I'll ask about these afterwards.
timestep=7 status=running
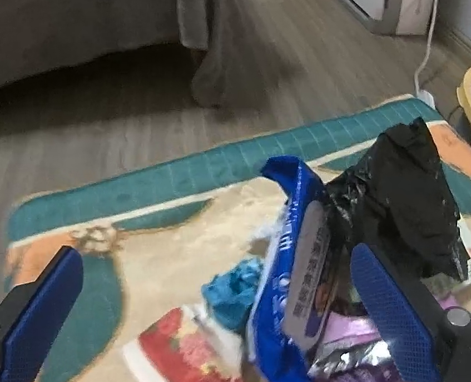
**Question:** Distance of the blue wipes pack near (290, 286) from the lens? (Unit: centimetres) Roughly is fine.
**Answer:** Approximately 20 centimetres.

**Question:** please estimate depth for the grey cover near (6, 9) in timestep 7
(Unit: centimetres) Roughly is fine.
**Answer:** Approximately 54 centimetres.

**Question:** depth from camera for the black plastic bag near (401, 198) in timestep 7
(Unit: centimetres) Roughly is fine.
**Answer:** Approximately 21 centimetres.

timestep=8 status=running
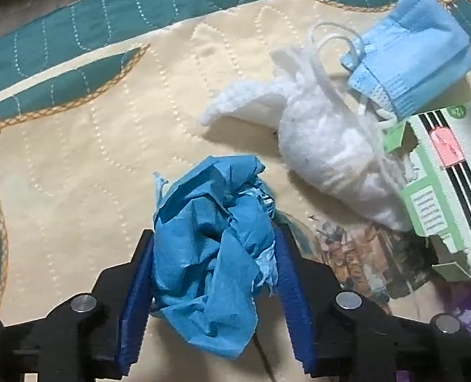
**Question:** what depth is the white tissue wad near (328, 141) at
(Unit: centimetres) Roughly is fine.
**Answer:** Approximately 12 centimetres.

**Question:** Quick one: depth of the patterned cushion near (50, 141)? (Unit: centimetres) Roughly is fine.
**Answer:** Approximately 15 centimetres.

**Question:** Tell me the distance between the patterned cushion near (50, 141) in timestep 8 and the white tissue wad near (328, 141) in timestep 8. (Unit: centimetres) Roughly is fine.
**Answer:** Approximately 13 centimetres.

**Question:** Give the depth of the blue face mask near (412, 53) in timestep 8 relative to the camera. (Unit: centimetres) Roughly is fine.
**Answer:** Approximately 15 centimetres.

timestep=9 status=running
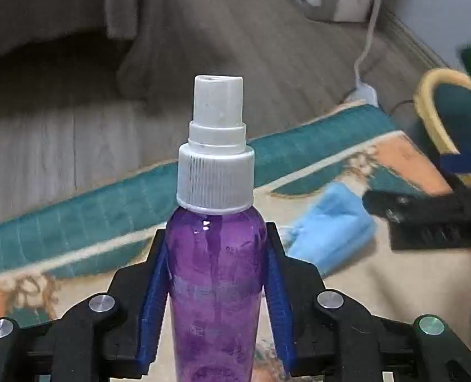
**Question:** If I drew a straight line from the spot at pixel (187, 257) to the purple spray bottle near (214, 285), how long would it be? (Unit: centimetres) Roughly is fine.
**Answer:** Approximately 1 centimetre.

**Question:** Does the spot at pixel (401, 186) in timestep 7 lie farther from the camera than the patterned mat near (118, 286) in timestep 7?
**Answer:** No.

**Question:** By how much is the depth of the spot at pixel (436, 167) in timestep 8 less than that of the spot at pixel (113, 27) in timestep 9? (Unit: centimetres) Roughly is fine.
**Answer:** 40 centimetres.

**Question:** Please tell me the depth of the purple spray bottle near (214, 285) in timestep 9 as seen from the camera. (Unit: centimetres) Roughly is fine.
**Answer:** Approximately 10 centimetres.

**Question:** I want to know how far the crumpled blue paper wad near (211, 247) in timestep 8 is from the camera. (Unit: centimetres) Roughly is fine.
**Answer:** Approximately 11 centimetres.

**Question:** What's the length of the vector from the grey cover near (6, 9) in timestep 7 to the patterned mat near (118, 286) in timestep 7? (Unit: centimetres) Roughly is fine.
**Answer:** Approximately 66 centimetres.

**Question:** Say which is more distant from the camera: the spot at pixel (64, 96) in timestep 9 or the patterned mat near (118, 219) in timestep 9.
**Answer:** The spot at pixel (64, 96) in timestep 9.

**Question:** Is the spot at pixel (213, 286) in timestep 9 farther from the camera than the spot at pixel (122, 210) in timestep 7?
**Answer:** No.

